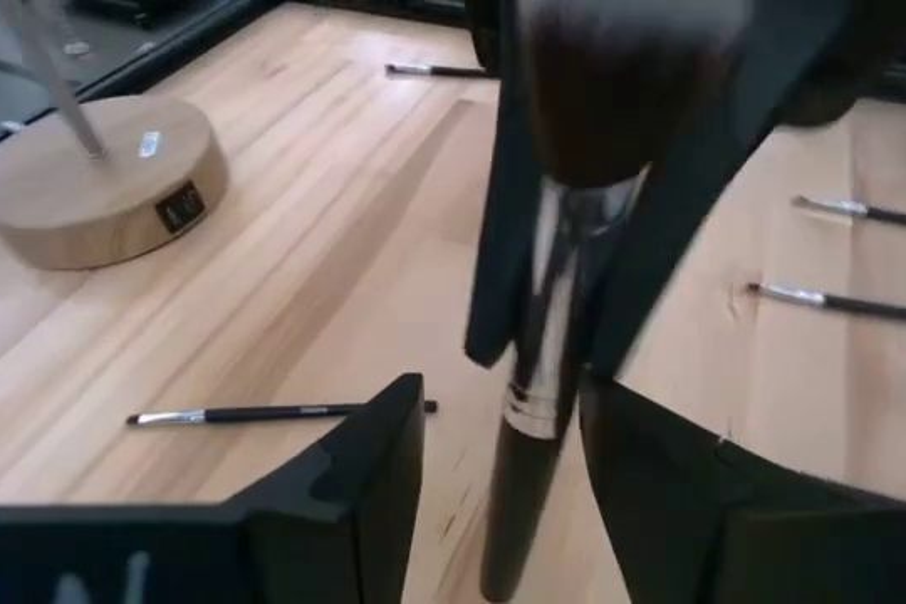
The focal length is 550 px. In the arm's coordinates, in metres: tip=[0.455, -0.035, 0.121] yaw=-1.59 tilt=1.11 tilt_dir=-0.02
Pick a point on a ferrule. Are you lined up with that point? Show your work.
Ferrule: at (561, 277)
Spot straight below the gripper: (505, 401)
Offset right in the picture ≈ 0.005 m
Offset up in the picture ≈ -0.005 m, after correcting for the viewing angle (in raw pixels, the point is above the landing spot)
Picture right, in the arm's axes = (cos(yaw), sin(yaw)) = (cos(-1.59), sin(-1.59)) = (-0.019, -1.000)
Picture up, in the arm's axes = (-sin(yaw), cos(yaw)) = (1.000, -0.019)
Move = offset right × picture right + offset up × picture up = 0.005 × (-0.019, -1.000) + (-0.005) × (1.000, -0.019) = (-0.005, -0.005) m
Goal = tip + move = (0.455, -0.035) + (-0.005, -0.005) = (0.450, -0.040) m
Length of the move = √((-0.005)² + (-0.005)²) = 0.007 m
Lined up (within 0.02 m)? 0.007 < 0.02, so yes
